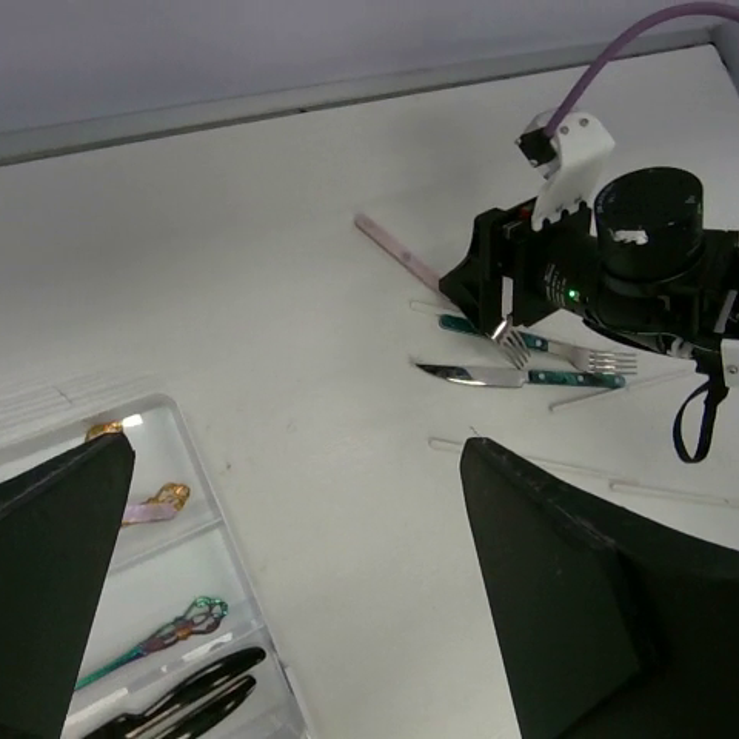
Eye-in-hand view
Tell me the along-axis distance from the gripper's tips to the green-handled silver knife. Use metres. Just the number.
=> 0.273
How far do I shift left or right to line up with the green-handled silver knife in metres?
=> right by 0.138
